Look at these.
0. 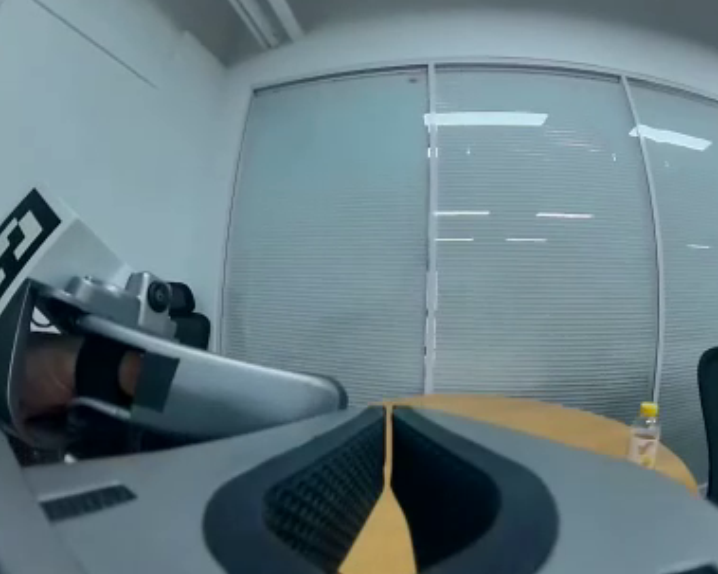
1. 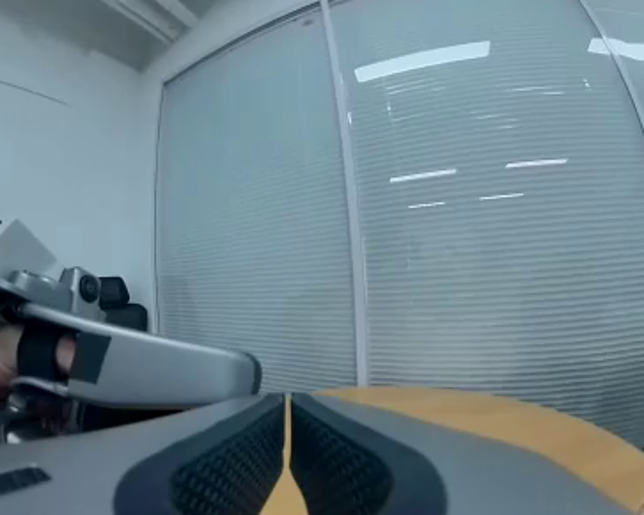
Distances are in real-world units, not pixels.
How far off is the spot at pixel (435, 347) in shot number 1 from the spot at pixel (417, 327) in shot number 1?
9 centimeters.
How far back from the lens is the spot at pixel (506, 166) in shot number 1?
76 centimeters.
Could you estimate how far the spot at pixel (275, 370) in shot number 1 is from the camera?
102 centimeters.
